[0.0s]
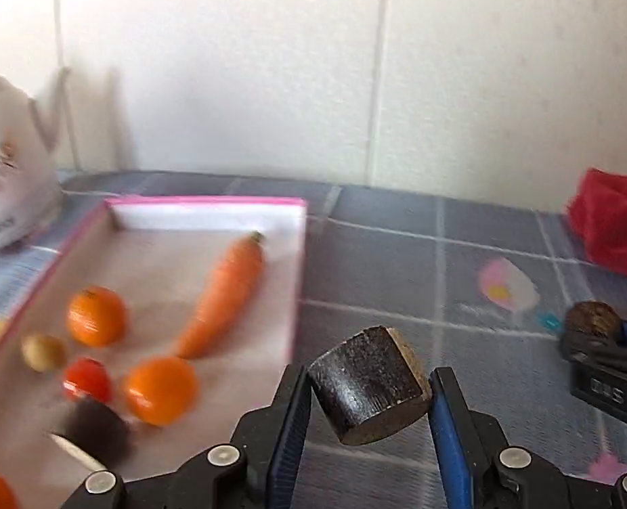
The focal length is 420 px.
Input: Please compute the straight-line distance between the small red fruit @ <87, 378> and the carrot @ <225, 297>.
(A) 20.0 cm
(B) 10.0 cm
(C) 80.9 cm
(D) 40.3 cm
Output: B
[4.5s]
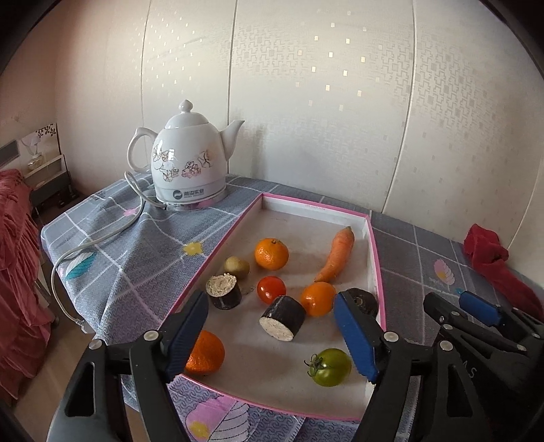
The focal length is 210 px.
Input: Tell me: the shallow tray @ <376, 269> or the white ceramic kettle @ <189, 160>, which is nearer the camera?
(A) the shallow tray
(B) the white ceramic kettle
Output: A
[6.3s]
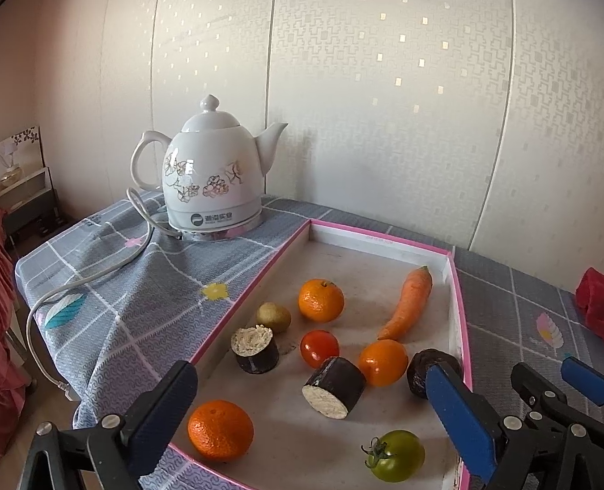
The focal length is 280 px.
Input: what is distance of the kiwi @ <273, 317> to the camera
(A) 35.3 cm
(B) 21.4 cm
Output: B
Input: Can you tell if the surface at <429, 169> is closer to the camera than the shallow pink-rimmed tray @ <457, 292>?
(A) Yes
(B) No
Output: B
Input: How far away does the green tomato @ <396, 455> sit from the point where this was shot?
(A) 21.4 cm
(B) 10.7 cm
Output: B
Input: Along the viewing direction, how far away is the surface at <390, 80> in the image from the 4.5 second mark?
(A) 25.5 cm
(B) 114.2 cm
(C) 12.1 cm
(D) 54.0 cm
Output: A
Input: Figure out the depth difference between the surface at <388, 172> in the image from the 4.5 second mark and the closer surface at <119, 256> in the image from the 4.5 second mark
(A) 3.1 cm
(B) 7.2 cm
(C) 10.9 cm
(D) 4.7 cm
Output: C
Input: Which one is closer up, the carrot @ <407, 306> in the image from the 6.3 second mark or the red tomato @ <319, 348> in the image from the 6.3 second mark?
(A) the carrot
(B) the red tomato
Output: B
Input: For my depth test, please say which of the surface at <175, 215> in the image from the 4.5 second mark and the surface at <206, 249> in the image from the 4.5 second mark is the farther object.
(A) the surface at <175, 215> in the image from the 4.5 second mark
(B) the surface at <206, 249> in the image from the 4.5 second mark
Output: A
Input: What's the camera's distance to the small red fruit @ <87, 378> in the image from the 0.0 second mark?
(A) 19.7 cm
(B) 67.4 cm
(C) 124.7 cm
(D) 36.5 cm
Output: A
